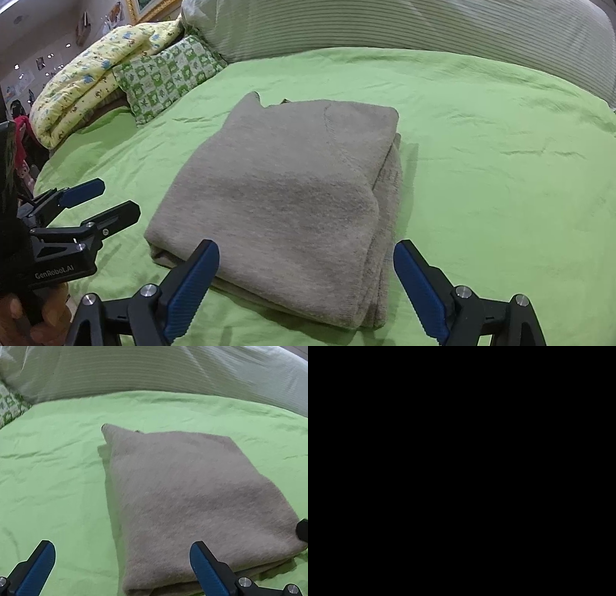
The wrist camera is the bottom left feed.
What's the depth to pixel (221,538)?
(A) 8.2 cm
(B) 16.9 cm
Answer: (B) 16.9 cm
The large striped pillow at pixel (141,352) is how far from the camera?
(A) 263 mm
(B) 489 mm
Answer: (B) 489 mm
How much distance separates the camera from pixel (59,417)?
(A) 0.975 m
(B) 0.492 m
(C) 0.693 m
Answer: (B) 0.492 m
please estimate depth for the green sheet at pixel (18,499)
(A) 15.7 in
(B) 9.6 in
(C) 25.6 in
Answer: (B) 9.6 in
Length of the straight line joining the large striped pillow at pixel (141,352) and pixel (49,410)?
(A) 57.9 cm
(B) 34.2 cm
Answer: (B) 34.2 cm
